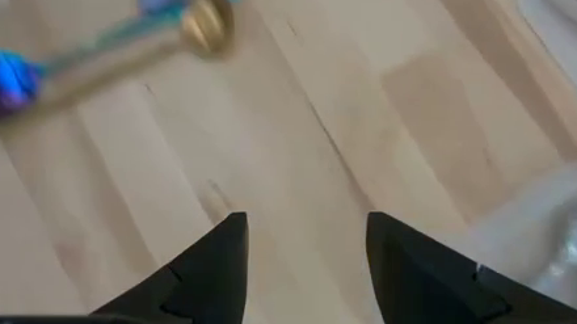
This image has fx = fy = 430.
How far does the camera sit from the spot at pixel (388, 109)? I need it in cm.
about 27.8 centimetres
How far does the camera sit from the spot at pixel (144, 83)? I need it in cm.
about 27.0 centimetres
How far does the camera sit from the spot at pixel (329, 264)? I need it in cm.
about 26.6 centimetres
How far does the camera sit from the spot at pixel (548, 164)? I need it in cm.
about 28.1 centimetres
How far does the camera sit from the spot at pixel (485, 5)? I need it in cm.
about 29.0 centimetres
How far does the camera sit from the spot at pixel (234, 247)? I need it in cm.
about 8.4 centimetres
